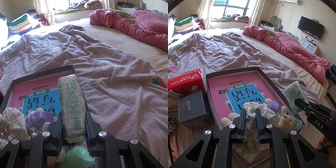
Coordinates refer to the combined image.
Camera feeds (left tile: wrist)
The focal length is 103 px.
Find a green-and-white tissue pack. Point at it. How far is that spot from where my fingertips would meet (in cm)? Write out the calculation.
Where the fingertips would meet: pixel (75, 116), depth ~ 12.9 cm
Green-and-white tissue pack: pixel (71, 100), depth ~ 10.9 cm
Forward = object depth - fingertip depth = 10.9 - 12.9 = -2.0 cm
Right of the fingertips ~ -0.5 cm
Down from the fingertips ~ -2.3 cm
Distance = sqrt(forward**2 + right**2 + down**2) = sqrt((-2.0)**2 + (-0.5)**2 + (-2.3)**2) = 3.1 cm
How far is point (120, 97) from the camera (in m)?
0.233
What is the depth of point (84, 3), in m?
2.299
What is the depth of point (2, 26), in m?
1.166
